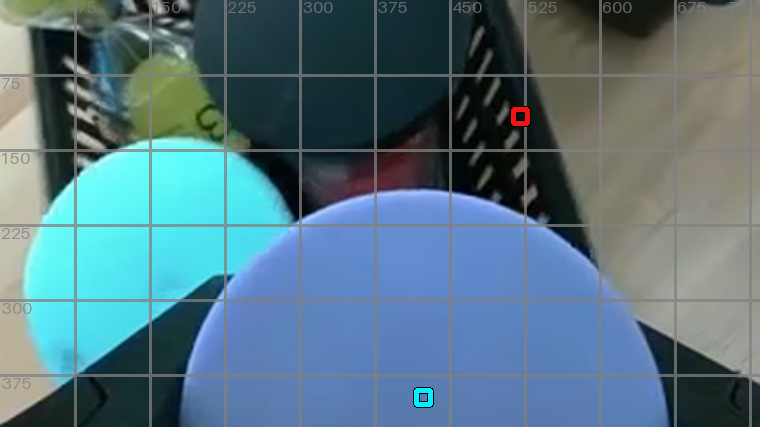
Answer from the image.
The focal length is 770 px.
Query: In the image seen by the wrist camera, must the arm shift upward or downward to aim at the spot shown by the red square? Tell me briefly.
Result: Needs to go up.
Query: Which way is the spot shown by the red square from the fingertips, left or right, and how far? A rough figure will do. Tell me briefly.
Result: Around 0.04 m right.
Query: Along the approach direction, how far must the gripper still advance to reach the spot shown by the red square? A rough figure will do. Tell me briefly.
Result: Still 0.07 m.
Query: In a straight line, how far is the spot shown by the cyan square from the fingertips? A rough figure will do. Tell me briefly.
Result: My estimate: 0.04 m.
